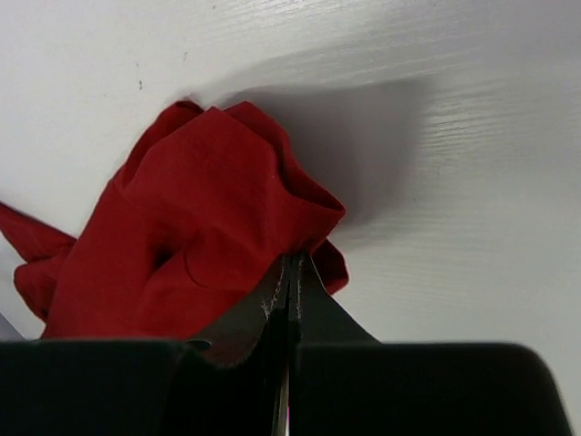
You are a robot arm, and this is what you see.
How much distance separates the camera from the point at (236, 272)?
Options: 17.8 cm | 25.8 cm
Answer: 25.8 cm
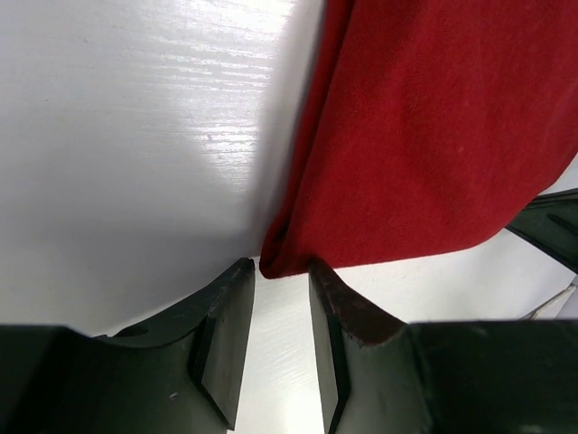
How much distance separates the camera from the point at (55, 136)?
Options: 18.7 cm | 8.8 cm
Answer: 8.8 cm
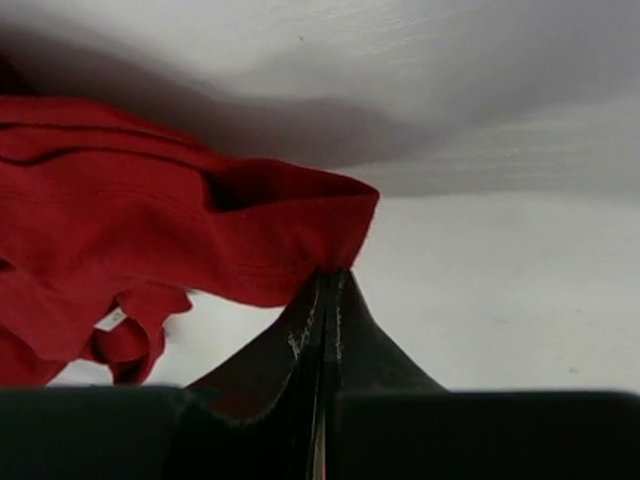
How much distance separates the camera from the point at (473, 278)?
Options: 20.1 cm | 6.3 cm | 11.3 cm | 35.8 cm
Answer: 20.1 cm
